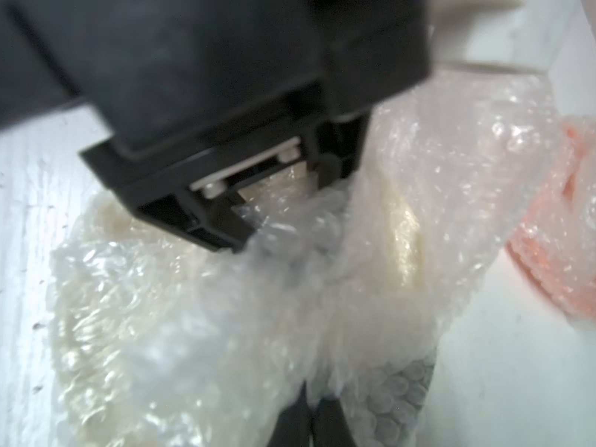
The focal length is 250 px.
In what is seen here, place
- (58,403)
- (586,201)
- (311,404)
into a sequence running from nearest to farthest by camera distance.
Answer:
(311,404)
(58,403)
(586,201)

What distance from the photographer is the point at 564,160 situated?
0.165m

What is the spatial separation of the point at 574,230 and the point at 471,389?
116 millimetres

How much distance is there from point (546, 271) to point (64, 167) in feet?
0.913

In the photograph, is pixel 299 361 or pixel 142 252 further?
pixel 142 252

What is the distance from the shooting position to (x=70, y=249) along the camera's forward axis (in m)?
0.104

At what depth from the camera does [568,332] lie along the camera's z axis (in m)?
0.180

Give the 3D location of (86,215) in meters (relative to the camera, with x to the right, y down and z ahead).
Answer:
(-0.086, -0.003, 0.107)

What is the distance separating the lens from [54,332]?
0.097 m

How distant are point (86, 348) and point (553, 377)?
0.895ft

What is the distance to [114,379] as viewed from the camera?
9.8cm

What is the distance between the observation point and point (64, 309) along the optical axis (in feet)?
0.325

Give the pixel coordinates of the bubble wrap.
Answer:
(264, 309)

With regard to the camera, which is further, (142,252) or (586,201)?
(586,201)

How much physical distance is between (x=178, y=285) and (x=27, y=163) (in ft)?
0.246

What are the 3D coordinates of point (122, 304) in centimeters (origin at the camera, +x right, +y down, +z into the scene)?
(-7.0, 3.0, 10.4)

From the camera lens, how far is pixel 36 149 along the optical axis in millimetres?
108

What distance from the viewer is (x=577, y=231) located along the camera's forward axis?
15.2 centimetres
